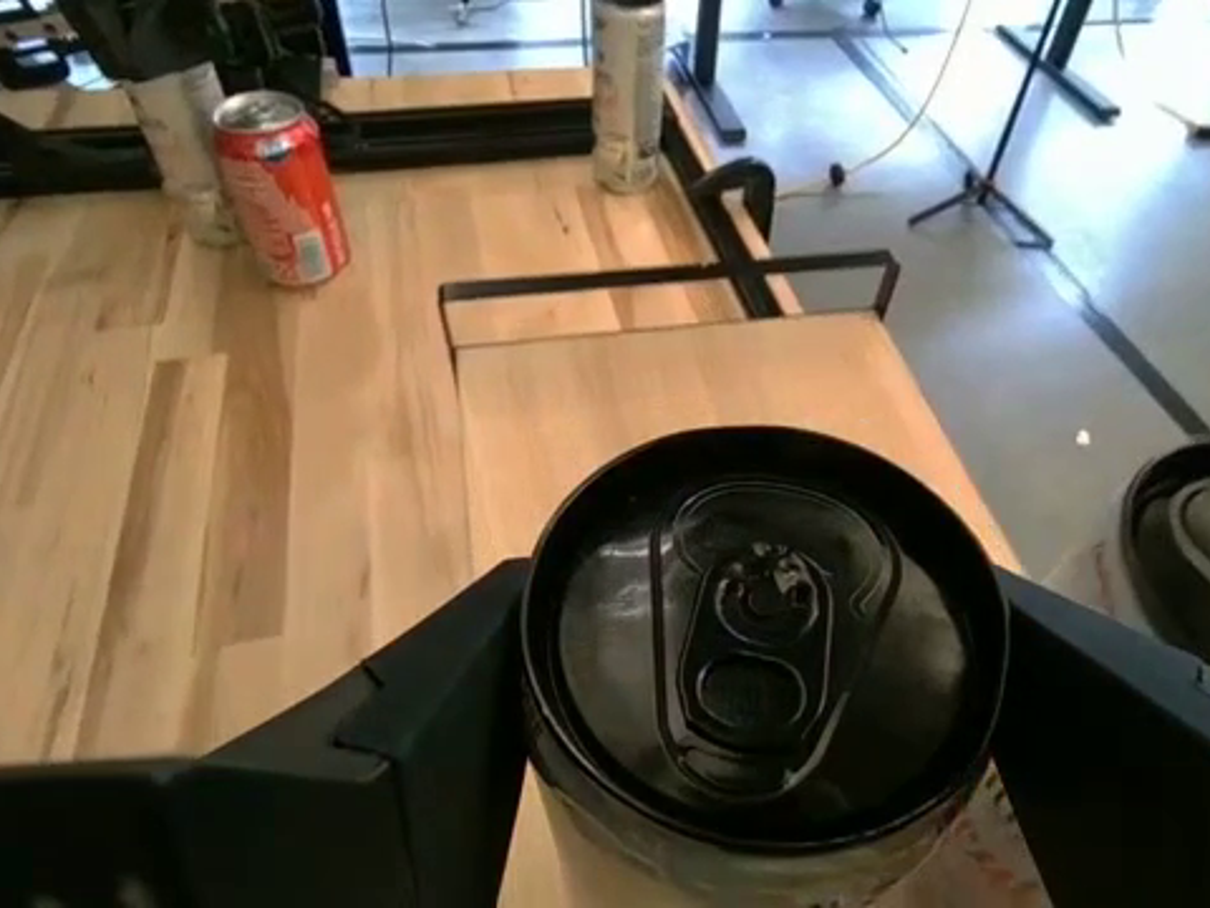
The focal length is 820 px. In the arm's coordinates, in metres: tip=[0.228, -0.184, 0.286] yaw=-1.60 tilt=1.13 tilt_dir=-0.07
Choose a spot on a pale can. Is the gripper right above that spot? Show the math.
Pale can: at (760, 662)
Where the gripper would land: (773, 592)
Gap right in the picture ≈ -0.005 m
Gap up in the picture ≈ -0.016 m
Picture right, in the arm's axes = (cos(yaw), sin(yaw)) = (cos(-1.60), sin(-1.60)) = (-0.029, -1.000)
Picture up, in the arm's axes = (-sin(yaw), cos(yaw)) = (1.000, -0.029)
Move = gap right × picture right + gap up × picture up = -0.005 × (-0.029, -1.000) + (-0.016) × (1.000, -0.029) = (-0.016, 0.005) m
Goal = tip + move = (0.228, -0.184) + (-0.016, 0.005) = (0.212, -0.179) m
Length of the move = √((-0.016)² + 0.005²) = 0.017 m
Lined up (within 0.02 m)? 0.017 < 0.02, so yes
